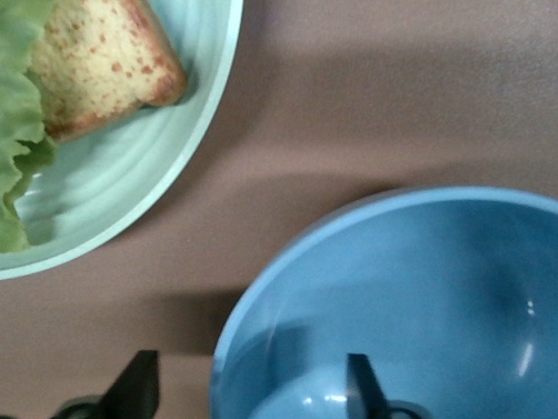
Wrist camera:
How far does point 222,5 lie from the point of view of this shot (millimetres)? 122 millimetres.
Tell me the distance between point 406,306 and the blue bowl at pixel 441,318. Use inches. 0.6 inches.
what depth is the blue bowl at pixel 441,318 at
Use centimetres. 17.0 centimetres.
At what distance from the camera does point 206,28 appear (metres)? 0.132 metres.
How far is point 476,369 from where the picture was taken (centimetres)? 16.7 centimetres.
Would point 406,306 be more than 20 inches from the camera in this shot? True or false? False.
